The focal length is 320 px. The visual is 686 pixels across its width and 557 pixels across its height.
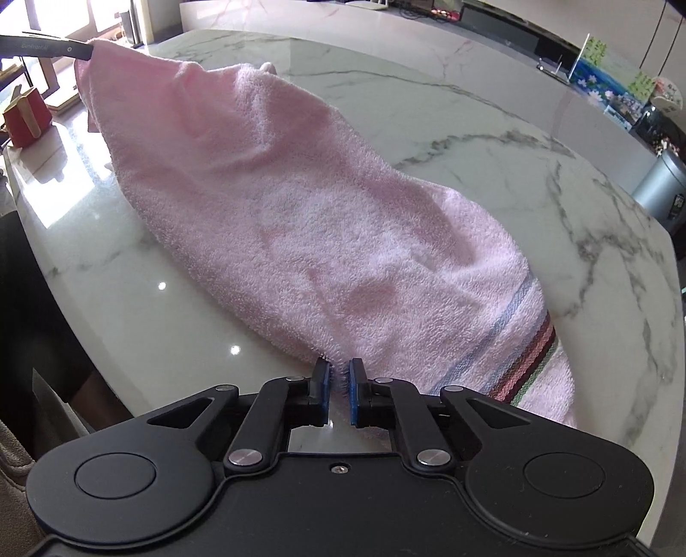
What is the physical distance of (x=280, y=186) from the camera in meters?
0.229

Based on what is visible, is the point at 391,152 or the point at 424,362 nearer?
the point at 424,362

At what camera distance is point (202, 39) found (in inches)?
19.43

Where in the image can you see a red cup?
(25,115)

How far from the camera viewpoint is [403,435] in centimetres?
6.4

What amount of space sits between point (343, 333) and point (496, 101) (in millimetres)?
1431

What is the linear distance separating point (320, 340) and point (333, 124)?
170 millimetres

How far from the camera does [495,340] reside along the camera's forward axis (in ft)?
0.503

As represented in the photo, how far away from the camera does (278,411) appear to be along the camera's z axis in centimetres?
7.6

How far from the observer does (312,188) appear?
0.226 metres

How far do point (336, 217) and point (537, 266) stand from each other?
0.172 meters

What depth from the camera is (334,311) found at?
6.45 inches

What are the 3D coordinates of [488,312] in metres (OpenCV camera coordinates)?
(0.080, 0.012, 0.161)

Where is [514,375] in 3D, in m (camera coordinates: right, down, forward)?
(0.092, 0.045, 0.148)

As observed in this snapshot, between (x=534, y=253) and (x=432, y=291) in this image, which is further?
(x=534, y=253)

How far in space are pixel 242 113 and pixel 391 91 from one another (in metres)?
0.225

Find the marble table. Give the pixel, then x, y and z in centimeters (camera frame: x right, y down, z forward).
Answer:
(492, 142), at (18.3, -17.9, 32.5)

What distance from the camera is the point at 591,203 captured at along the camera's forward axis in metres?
0.293

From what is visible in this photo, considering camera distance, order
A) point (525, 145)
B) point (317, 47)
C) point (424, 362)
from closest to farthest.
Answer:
point (424, 362), point (525, 145), point (317, 47)

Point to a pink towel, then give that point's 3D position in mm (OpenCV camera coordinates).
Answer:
[299, 205], at (-29, -59, 218)
